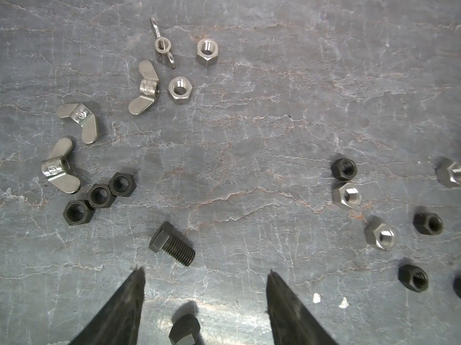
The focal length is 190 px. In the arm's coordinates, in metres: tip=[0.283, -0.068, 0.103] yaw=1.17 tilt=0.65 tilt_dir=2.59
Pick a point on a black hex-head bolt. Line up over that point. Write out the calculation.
Black hex-head bolt: pixel (165, 241)
Spot straight below the gripper: (192, 246)
Error right in the image ≈ -0.025 m
Error up in the image ≈ 0.007 m
Image right, in the arm's axes = (cos(yaw), sin(yaw)) = (cos(1.17), sin(1.17)) = (0.390, 0.921)
Image up, in the arm's axes = (-sin(yaw), cos(yaw)) = (-0.921, 0.390)
Move = error right × image right + error up × image up = -0.025 × (0.390, 0.921) + 0.007 × (-0.921, 0.390) = (-0.016, -0.020) m
Target = tip + move = (0.283, -0.068) + (-0.016, -0.020) = (0.267, -0.088) m
Distance to move = √((-0.016)² + (-0.020)²) = 0.026 m
Lined up before the move (within 0.02 m)? 0.026 ≥ 0.02, so no
